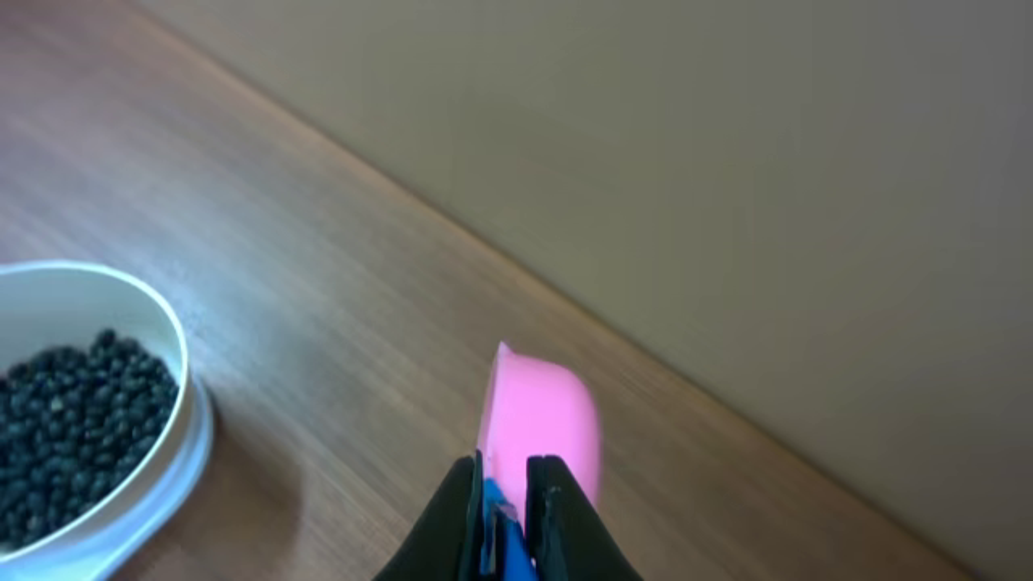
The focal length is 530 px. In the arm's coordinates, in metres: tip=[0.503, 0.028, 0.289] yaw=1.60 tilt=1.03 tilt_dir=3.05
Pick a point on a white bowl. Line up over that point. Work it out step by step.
White bowl: at (66, 299)
Where the gripper would land: below the image
Offset right in the image ≈ -0.238 m
Offset up in the image ≈ 0.149 m
Image right, in the arm's axes = (cos(yaw), sin(yaw)) = (cos(1.60), sin(1.60)) = (-0.029, 1.000)
Image up, in the arm's axes = (-sin(yaw), cos(yaw)) = (-1.000, -0.029)
Move = offset right × image right + offset up × image up = -0.238 × (-0.029, 1.000) + 0.149 × (-1.000, -0.029) = (-0.142, -0.242) m
New position = tip + move = (0.503, 0.028) + (-0.142, -0.242) = (0.361, -0.214) m
Distance to move = √((-0.142)² + (-0.242)²) = 0.281 m
Lined up before the move (within 0.02 m)? 0.281 ≥ 0.02, so no
